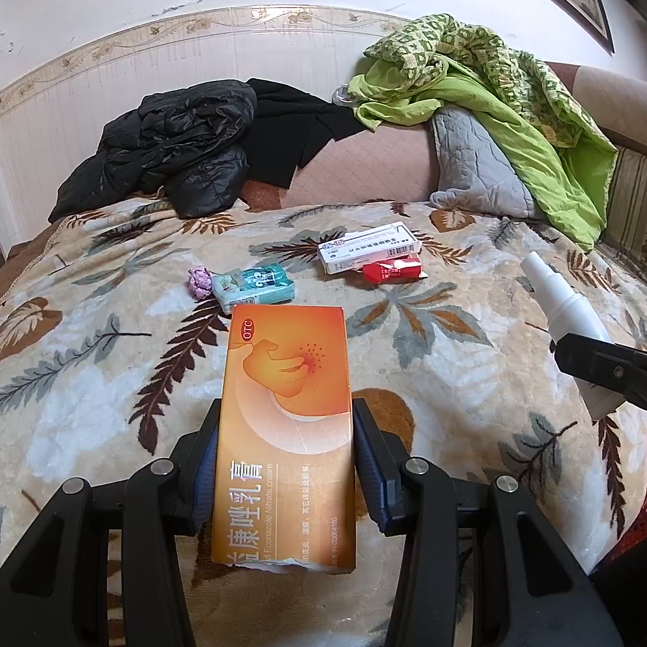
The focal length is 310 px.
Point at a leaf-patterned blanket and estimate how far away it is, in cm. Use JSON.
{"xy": [64, 354], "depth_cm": 24.9}
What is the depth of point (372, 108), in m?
0.593
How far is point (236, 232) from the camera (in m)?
0.472
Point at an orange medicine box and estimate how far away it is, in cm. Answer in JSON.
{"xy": [286, 419], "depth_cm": 9.8}
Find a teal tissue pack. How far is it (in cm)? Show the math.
Pixel: (251, 288)
Opposite edges: (213, 295), (291, 280)
Span in the image = √((291 − 213)² + (295 − 280)²) = 79 px
Actual span ≈ 7.8 cm
Distance from the camera = focal length × actual span ÷ span in the image = 310 × 7.8 ÷ 79 = 30.6 cm
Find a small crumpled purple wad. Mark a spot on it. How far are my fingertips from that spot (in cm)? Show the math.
Where the fingertips would meet: pixel (289, 407), depth ≈ 13.1 cm
Small crumpled purple wad: pixel (199, 281), depth ≈ 30.2 cm
Ahead = object depth − fingertip depth = 30.2 − 13.1 = 17.1 cm
Right of the fingertips ≈ -9.1 cm
Down from the fingertips ≈ -8.0 cm
Straight-line distance = √(ahead² + right² + down²) = √(17.1² + (-9.1)² + (-8.0)²) = 21.0 cm
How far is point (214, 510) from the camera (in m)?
0.080
